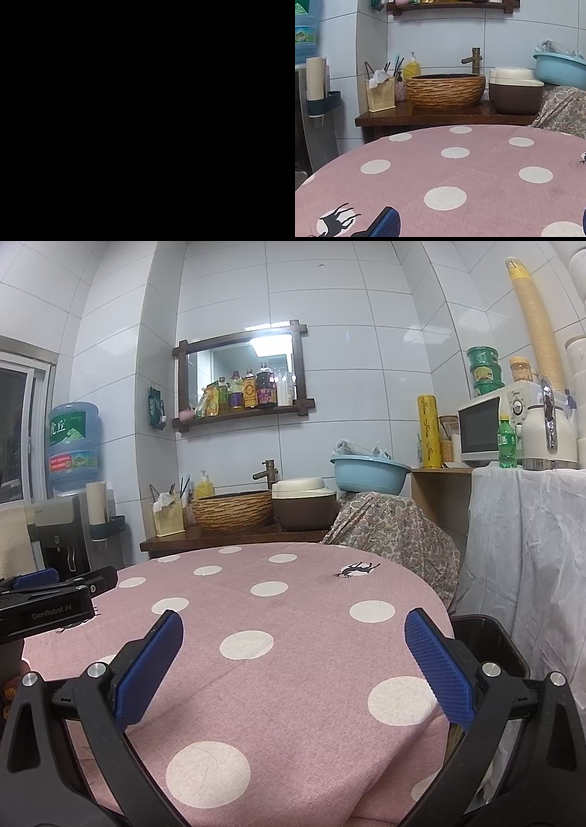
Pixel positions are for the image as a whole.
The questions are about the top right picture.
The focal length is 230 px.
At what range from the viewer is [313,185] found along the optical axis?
0.41 meters

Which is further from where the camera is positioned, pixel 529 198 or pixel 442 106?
pixel 442 106

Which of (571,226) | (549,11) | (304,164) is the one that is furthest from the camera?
(549,11)

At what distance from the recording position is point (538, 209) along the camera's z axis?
12.07 inches

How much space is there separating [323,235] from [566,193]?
404 millimetres

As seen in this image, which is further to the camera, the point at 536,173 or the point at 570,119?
the point at 570,119

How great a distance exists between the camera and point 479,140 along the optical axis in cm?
60.8

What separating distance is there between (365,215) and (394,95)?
0.86 meters

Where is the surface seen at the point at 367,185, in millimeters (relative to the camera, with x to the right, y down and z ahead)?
(-144, 122, 413)

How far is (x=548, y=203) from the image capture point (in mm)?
316

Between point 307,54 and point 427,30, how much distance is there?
70.0 cm

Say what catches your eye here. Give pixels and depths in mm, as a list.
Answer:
- basin sink [445, 92]: 939 mm
- round table [491, 227]: 279 mm

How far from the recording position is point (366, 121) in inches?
39.00

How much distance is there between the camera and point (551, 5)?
1.16 meters

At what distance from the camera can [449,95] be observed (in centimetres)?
94.6

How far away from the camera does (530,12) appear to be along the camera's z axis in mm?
1189

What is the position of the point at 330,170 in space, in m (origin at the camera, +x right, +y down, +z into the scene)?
(-0.262, 0.110, 0.477)

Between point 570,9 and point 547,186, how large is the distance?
1.27m
